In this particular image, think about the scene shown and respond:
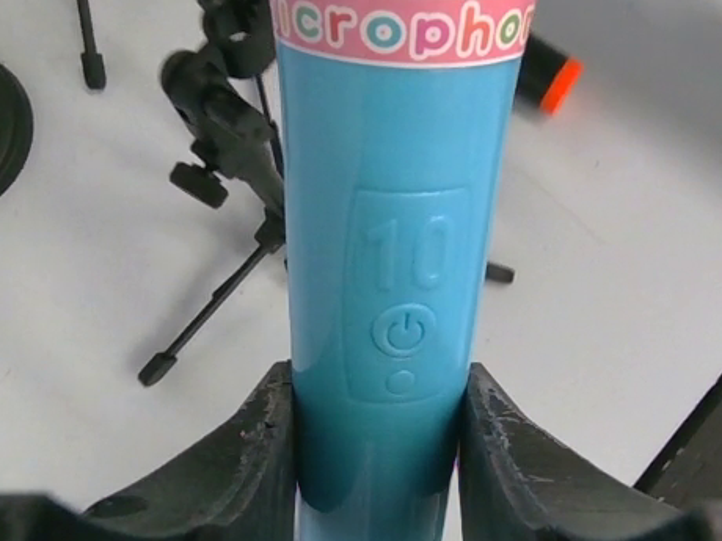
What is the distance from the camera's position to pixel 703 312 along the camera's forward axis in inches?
14.45

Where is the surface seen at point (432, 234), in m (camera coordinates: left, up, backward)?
(-0.010, 0.005, -0.094)

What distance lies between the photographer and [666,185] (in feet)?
1.257

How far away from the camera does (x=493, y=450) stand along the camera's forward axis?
0.308 ft

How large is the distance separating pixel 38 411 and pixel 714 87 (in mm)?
438

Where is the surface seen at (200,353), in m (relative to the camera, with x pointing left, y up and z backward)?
(0.092, -0.048, -0.390)

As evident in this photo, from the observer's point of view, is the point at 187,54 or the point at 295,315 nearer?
the point at 295,315

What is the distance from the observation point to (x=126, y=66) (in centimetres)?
43.1

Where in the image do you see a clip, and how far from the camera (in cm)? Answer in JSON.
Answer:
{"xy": [228, 107], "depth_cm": 21.2}

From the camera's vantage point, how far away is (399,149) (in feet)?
0.286

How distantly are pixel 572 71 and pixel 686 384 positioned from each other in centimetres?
18.4

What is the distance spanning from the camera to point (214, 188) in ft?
0.833

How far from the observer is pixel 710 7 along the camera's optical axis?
0.402 metres

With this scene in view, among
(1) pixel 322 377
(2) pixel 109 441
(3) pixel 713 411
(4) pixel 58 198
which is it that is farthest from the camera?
(4) pixel 58 198

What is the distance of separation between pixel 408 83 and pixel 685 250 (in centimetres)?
34.2

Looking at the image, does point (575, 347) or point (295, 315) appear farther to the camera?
point (575, 347)

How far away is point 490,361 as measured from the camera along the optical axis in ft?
1.226

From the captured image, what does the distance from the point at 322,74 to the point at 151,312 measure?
337mm
